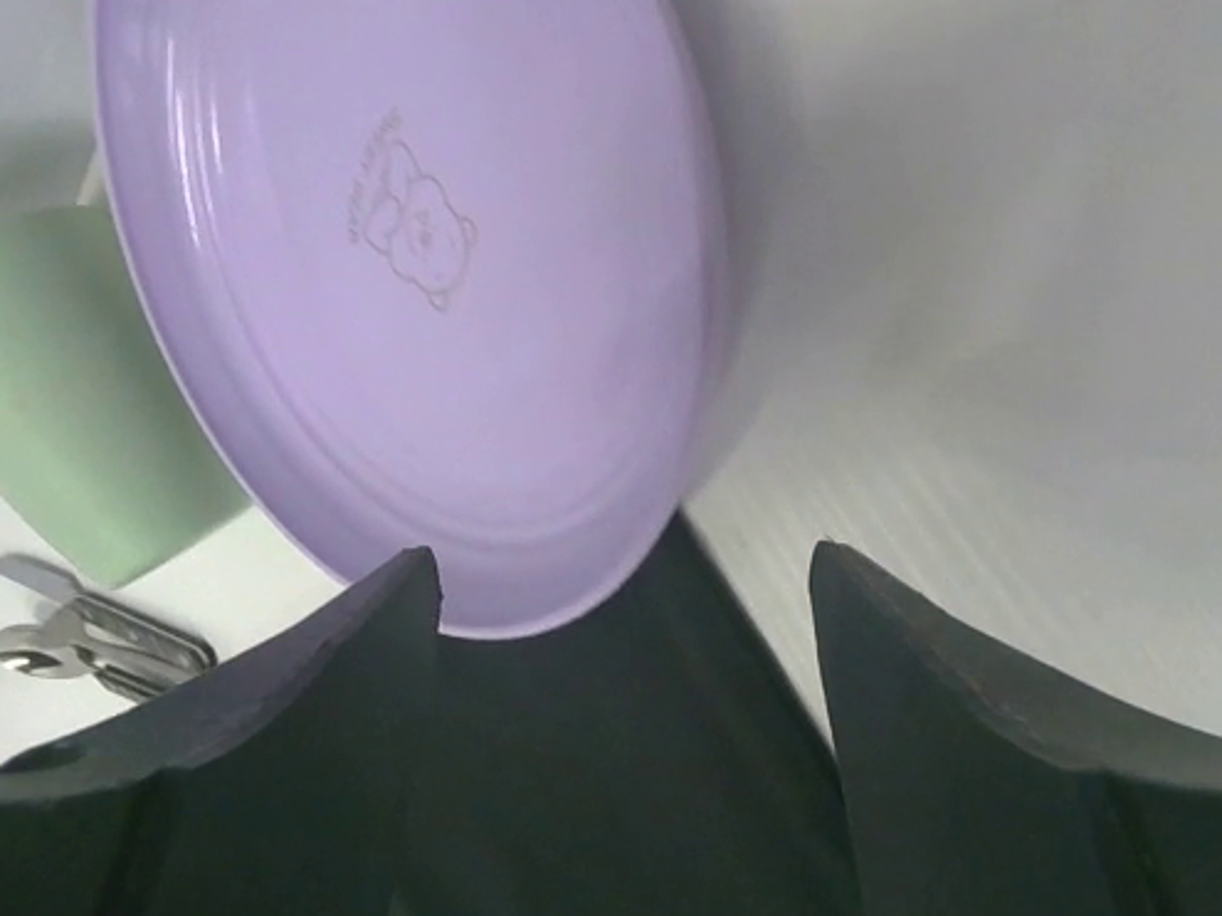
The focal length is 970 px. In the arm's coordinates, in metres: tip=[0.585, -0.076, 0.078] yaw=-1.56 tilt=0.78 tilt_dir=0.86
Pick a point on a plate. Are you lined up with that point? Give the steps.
Plate: pixel (423, 216)
Where the gripper would land if lowered straight down: (806, 446)
Offset right in the image: about -0.107 m
Offset up in the image: about 0.036 m
Image right, in the arm's axes = (cos(yaw), sin(yaw)) = (cos(-1.56), sin(-1.56)) = (0.011, -1.000)
Image up, in the arm's axes = (-sin(yaw), cos(yaw)) = (1.000, 0.011)
Move = offset right * image right + offset up * image up = -0.107 * (0.011, -1.000) + 0.036 * (1.000, 0.011) = (0.035, 0.107) m
Target = tip + move = (0.585, -0.076) + (0.035, 0.107) = (0.620, 0.031) m
Length of the move = sqrt(0.035^2 + 0.107^2) = 0.113 m
Lined up (within 0.02 m)? 0.113 >= 0.02, so no
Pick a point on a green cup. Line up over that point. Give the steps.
Green cup: pixel (50, 406)
Where the gripper would land if lowered straight down: (806, 446)
Offset right in the image: about -0.214 m
Offset up in the image: about -0.022 m, ignoring height (the point only appears above the landing spot because of the viewpoint)
Image right, in the arm's axes = (cos(yaw), sin(yaw)) = (cos(-1.56), sin(-1.56)) = (0.011, -1.000)
Image up, in the arm's axes = (-sin(yaw), cos(yaw)) = (1.000, 0.011)
Move = offset right * image right + offset up * image up = -0.214 * (0.011, -1.000) + (-0.022) * (1.000, 0.011) = (-0.024, 0.214) m
Target = tip + move = (0.585, -0.076) + (-0.024, 0.214) = (0.561, 0.138) m
Length of the move = sqrt((-0.024)^2 + 0.214^2) = 0.215 m
Lined up before the move (within 0.02 m)? 0.215 >= 0.02, so no
